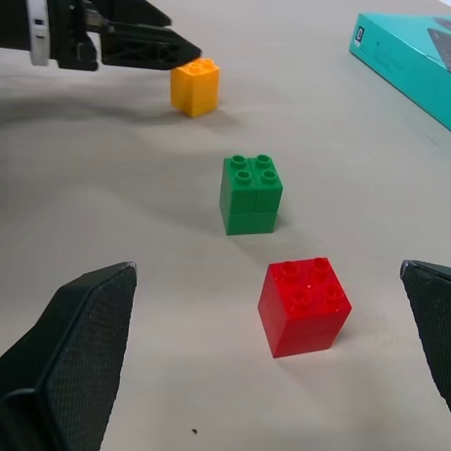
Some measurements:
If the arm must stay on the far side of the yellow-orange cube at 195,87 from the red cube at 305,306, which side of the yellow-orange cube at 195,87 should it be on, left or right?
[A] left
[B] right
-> [A]
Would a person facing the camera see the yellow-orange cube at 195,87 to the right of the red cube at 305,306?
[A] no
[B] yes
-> [B]
